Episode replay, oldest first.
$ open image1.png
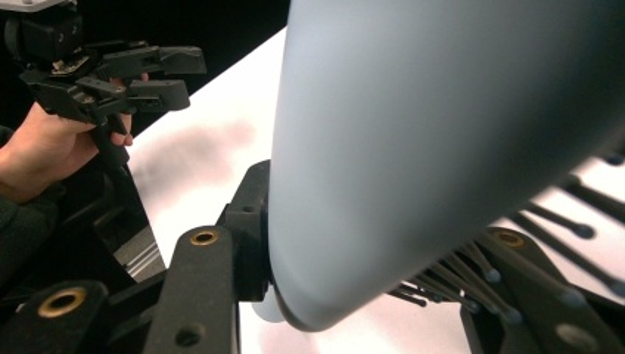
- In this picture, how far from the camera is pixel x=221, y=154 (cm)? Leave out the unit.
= 35.8
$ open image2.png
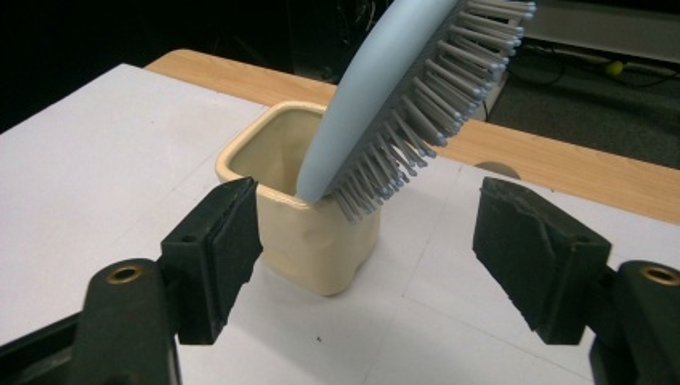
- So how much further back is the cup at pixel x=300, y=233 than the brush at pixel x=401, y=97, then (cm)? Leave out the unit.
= 8.4
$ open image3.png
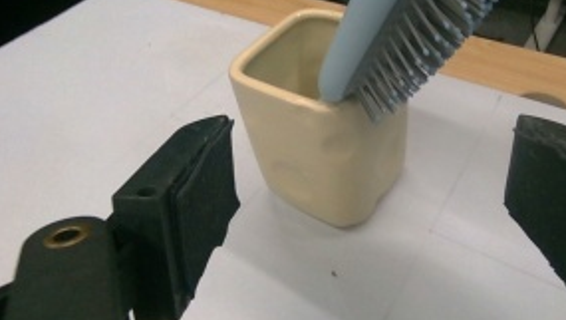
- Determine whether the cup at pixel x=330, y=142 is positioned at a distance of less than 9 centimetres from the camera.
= nope
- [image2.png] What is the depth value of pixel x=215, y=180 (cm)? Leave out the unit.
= 34.4
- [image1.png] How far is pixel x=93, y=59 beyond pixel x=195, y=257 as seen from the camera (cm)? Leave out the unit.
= 20.6
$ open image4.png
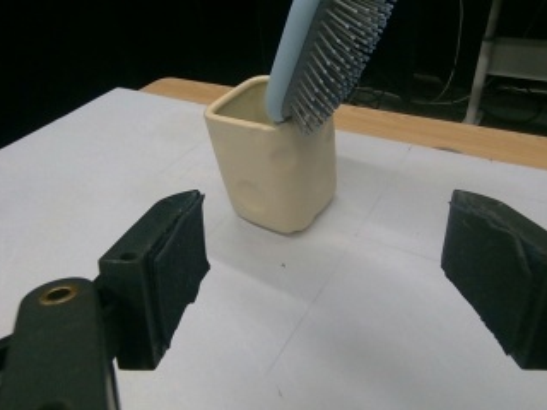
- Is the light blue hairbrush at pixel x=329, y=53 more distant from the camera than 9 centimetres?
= yep
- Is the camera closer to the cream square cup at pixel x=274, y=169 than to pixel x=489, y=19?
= yep
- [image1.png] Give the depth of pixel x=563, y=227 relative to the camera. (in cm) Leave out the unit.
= 18.1
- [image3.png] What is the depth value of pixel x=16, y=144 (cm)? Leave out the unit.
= 39.8
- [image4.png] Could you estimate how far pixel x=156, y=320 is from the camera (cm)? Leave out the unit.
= 7.6
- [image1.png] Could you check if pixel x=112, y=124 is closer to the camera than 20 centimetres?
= nope
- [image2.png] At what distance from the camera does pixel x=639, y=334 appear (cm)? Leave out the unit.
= 5.5
